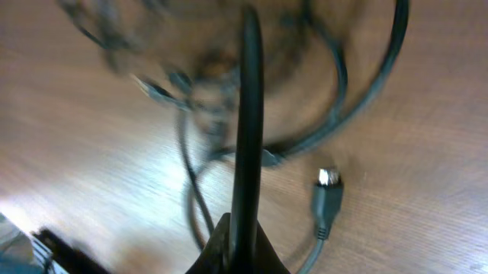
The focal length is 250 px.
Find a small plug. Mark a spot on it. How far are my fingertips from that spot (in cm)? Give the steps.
Where the fingertips would meet: pixel (241, 227), depth ≈ 9.5 cm
Small plug: pixel (329, 186), depth ≈ 16.8 cm
Ahead = object depth - fingertip depth = 16.8 - 9.5 = 7.3 cm
Right of the fingertips ≈ 6.0 cm
Down from the fingertips ≈ -0.1 cm
Distance = √(ahead² + right² + down²) = √(7.3² + 6.0² + (-0.1)²) = 9.4 cm
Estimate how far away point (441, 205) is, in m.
0.141
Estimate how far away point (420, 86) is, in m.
0.137
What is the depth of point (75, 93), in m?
0.336
